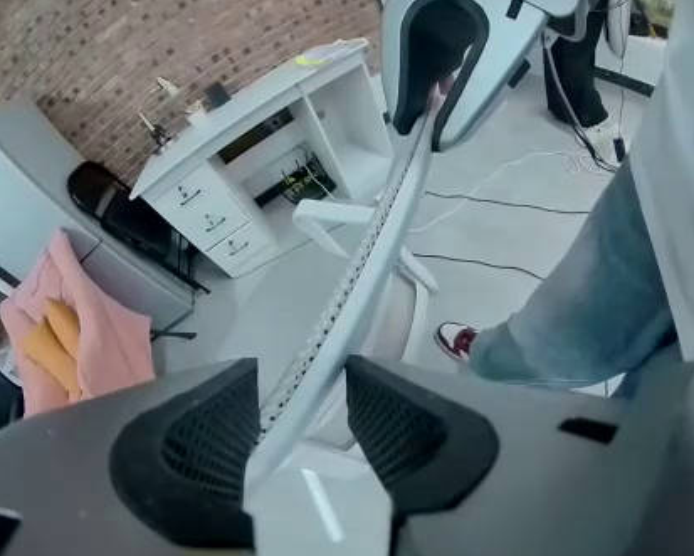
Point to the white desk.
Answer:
(244, 140)

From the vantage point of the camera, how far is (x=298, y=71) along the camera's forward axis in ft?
2.77

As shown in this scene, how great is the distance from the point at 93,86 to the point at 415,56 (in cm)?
161.9

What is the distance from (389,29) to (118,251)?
1.29 metres

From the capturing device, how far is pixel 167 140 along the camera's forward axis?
3.048ft

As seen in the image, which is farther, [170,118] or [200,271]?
[200,271]

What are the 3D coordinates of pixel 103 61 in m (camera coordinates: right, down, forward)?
(-1.177, -1.033, 0.595)

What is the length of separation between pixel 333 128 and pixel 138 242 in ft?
4.31

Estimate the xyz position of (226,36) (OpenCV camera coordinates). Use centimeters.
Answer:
(-58.7, -124.8, 84.3)

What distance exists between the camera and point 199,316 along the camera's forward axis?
1.28 meters

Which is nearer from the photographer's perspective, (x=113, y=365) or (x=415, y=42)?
(x=415, y=42)

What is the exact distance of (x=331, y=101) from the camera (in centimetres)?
129.5

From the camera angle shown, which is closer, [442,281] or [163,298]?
[442,281]

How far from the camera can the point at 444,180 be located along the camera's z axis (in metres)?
1.21

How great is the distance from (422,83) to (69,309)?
127.8cm

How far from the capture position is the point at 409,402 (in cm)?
8.2

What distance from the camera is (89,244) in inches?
28.94

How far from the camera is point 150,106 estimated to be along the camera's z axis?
0.89m
